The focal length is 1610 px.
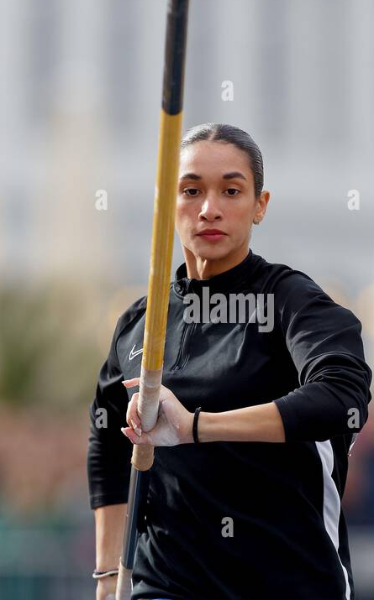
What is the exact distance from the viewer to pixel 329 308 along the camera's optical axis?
11.5ft

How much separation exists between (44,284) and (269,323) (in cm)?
1838

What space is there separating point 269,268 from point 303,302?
19cm

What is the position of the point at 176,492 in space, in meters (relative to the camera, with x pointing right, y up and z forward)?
(-0.02, -0.43, 3.61)

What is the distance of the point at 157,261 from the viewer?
3202 millimetres

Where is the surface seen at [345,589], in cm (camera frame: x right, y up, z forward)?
(36, -66, 362)

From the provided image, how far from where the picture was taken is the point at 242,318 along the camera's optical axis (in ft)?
11.9

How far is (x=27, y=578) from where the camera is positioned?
11.2 meters

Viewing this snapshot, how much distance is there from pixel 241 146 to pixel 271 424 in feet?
2.24

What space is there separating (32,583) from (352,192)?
531 cm

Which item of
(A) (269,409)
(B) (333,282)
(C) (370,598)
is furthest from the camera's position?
(B) (333,282)

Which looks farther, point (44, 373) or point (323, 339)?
point (44, 373)

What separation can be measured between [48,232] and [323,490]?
64.8 feet

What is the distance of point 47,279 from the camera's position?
2222cm

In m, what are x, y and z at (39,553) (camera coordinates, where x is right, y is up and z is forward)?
(-1.03, -1.78, 11.32)

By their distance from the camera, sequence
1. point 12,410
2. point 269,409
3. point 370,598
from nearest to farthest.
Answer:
1. point 269,409
2. point 370,598
3. point 12,410

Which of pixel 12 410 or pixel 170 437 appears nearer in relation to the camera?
pixel 170 437

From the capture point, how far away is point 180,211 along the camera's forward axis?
143 inches

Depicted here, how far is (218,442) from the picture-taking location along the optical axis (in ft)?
11.7

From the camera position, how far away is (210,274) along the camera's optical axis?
12.1 ft

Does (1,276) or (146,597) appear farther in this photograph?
(1,276)

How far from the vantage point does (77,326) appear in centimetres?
2112

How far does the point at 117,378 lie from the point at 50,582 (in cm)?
775
